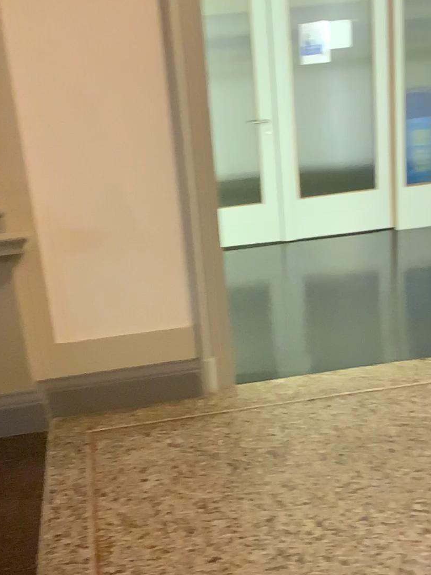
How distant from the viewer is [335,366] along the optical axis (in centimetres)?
425

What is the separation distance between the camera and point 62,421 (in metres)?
3.80

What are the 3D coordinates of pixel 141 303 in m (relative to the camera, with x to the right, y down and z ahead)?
(-0.34, 0.07, 3.87)

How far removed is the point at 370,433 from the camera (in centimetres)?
343

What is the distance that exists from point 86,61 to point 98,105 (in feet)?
0.60

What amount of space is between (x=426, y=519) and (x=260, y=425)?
1.00m

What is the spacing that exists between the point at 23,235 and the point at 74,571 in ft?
5.27

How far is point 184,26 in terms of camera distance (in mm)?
3569

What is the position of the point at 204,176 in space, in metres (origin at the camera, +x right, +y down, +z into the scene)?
(-0.05, -0.50, 3.83)

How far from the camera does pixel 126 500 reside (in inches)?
121

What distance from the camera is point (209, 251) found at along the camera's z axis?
3.89 metres

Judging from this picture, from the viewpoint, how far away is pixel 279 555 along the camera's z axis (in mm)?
2639

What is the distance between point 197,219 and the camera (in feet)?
12.5

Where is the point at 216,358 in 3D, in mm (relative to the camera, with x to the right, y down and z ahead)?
(6, 339, 3988)

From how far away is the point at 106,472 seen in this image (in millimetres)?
3285
